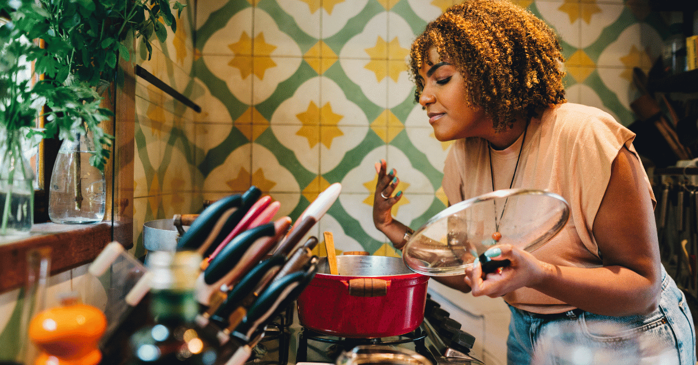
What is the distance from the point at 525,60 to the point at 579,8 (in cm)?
121

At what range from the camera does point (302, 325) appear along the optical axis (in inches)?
30.3

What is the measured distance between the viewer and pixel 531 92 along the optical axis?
851 mm

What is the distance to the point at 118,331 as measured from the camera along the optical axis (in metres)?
0.43

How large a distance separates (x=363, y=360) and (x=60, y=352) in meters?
0.30

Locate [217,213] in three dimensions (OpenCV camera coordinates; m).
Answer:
(-0.14, 0.03, 0.42)

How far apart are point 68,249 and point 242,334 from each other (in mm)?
379

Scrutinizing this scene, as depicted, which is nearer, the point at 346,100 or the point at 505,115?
the point at 505,115

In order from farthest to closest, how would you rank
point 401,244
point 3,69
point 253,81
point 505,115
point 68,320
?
point 253,81
point 401,244
point 505,115
point 3,69
point 68,320

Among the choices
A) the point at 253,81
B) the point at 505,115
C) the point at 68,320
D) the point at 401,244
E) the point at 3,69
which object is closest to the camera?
the point at 68,320

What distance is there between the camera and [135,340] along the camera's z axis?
0.36m

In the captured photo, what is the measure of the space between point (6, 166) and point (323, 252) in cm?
125

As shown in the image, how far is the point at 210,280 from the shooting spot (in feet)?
1.36

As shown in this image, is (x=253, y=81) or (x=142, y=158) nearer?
(x=142, y=158)

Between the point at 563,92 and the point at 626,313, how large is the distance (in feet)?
1.55

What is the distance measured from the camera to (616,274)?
671 mm

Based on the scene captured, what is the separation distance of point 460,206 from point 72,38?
0.67 meters

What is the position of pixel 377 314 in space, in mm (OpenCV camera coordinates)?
(52, 241, 709)

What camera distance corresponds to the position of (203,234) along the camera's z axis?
1.39 ft

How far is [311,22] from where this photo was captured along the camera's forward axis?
1.65 meters

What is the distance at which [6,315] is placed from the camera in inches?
19.7

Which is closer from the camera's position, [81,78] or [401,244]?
[81,78]

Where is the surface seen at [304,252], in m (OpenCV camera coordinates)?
(-0.06, 0.09, 0.50)
